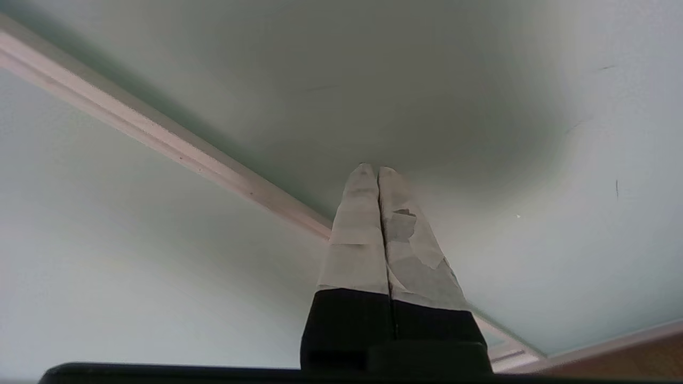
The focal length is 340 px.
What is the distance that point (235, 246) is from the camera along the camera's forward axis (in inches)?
10.03

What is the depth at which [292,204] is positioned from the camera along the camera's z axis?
228 millimetres

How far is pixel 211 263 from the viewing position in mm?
262
